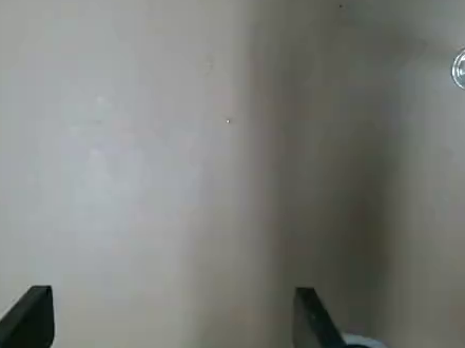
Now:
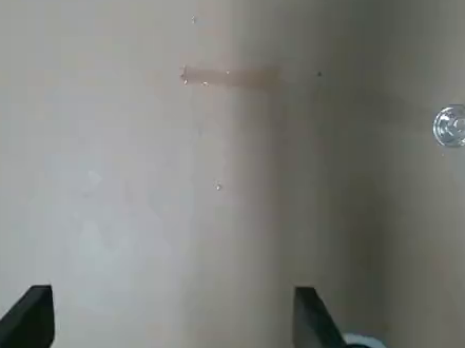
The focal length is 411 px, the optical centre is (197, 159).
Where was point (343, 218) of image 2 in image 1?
[351, 159]
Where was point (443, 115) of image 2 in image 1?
[464, 56]
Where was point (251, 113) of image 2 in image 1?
[263, 45]
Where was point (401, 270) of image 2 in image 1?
[405, 213]
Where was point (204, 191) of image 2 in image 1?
[210, 125]
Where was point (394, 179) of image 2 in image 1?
[407, 121]
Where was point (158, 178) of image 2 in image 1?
[164, 111]
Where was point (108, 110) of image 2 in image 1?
[113, 36]
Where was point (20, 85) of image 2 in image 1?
[21, 7]
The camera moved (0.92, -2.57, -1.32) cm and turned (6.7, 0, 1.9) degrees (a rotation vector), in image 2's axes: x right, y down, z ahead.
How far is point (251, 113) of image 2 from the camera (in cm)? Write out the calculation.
Same point in image 1: (263, 45)
Lens distortion: small
With the camera's turn undone = (263, 45) rotated by (-6.7, 0, -1.9) degrees = (258, 93)
Parallax in y = 93 − 113 = -20 px
Pixels from centre = 93 − 159 = -66 px
Depth = (focal length × move down − pixels from centre × move ahead) ÷ parallax = (411 × (-2.57) − (-66) × (-1.32)) ÷ (-20) = (-1056.27 − 87.12) ÷ (-20) = -1143.39 ÷ (-20) = 57.2 cm
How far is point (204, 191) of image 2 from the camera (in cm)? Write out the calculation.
Same point in image 1: (210, 125)
Lens distortion: small
With the camera's turn undone = (210, 125) rotated by (-6.7, 0, -1.9) degrees = (210, 173)
Parallax in y = 173 − 191 = -18 px
Pixels from centre = 173 − 159 = 14 px
Depth = (focal length × move down − pixels from centre × move ahead) ÷ parallax = (411 × (-2.57) − 14 × (-1.32)) ÷ (-18) = (-1056.27 − (-18.48)) ÷ (-18) = -1037.79 ÷ (-18) = 57.7 cm
